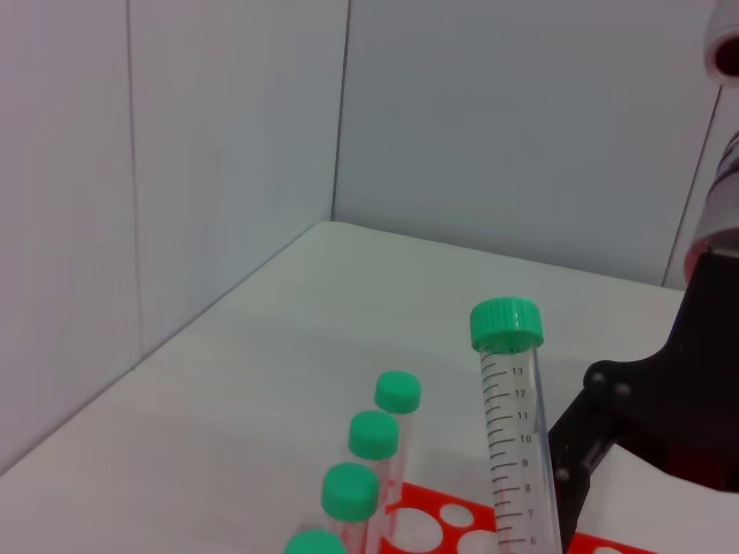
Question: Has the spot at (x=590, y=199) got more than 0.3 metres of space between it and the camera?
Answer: yes

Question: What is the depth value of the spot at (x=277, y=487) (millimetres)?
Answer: 408 millimetres

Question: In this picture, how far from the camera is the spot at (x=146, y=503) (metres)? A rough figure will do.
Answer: 0.39 metres

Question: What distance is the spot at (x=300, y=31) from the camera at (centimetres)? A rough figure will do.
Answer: 63 centimetres

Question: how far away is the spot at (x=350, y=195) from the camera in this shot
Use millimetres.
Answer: 802 millimetres

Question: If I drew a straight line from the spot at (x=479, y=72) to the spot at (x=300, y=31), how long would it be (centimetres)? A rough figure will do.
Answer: 19 centimetres

